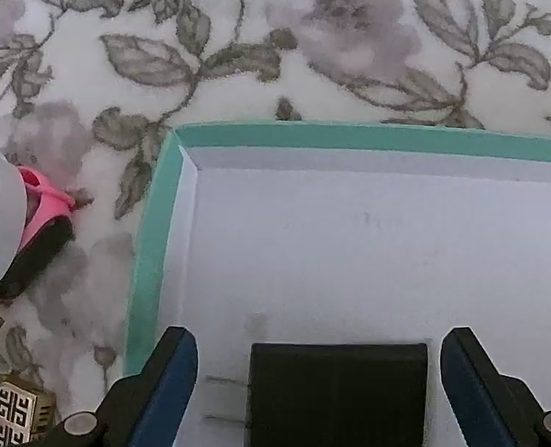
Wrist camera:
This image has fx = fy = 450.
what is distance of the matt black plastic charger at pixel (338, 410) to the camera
10.9 centimetres.
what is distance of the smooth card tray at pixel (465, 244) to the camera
15.3 centimetres.
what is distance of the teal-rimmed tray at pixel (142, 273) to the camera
13.5 centimetres.
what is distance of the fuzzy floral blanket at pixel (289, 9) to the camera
19.2 centimetres.
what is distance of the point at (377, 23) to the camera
18.7 centimetres.
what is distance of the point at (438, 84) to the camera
17.7 centimetres.
